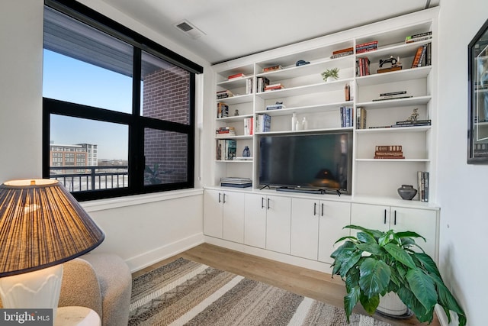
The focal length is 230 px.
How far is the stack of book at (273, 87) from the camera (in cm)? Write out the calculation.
Edges: (264, 88), (283, 85)
True size ≈ 24.8 cm
Apparent size = √((283 - 264)² + (88 - 85)²) = 19 px
Distance = focal length × true size / apparent size = 230 × 24.8 / 19 = 300.2 cm
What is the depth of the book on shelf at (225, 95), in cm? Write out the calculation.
Edges: (216, 96), (233, 93)
True size ≈ 25.7 cm
Apparent size = √((233 - 216)² + (96 - 93)²) = 17 px
Distance = focal length × true size / apparent size = 230 × 25.7 / 17 = 347.7 cm
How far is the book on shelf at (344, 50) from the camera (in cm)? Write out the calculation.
Edges: (332, 52), (353, 50)
True size ≈ 23.5 cm
Apparent size = √((353 - 332)² + (52 - 50)²) = 21 px
Distance = focal length × true size / apparent size = 230 × 23.5 / 21 = 257.4 cm
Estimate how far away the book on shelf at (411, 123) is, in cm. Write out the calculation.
Edges: (391, 125), (431, 123)
True size ≈ 38.2 cm
Apparent size = √((431 - 391)² + (125 - 123)²) = 40 px
Distance = focal length × true size / apparent size = 230 × 38.2 / 40 = 219.7 cm
